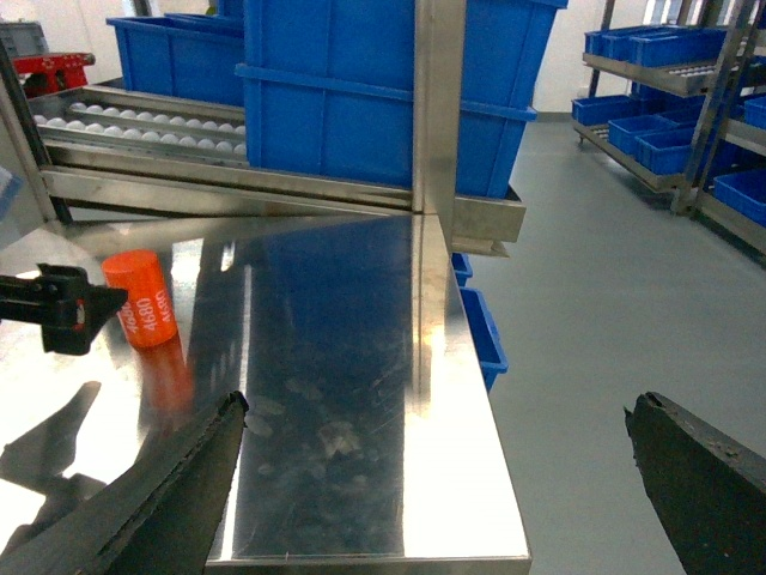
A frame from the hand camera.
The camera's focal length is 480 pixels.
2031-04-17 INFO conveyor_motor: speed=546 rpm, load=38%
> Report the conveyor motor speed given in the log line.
546 rpm
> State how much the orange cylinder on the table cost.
I can't tell its cost from a photo.
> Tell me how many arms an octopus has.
An octopus has eight arms.
> How should I move, left or right, to get my gripper in line with the spot at pixel 145,301?
left
> remaining gripper advance to the spot at pixel 145,301, in m? Round it.
0.30
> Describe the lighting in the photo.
The scene is brightly lit, with shiny reflections on the tabletop.
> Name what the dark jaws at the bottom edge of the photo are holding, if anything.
Nothing
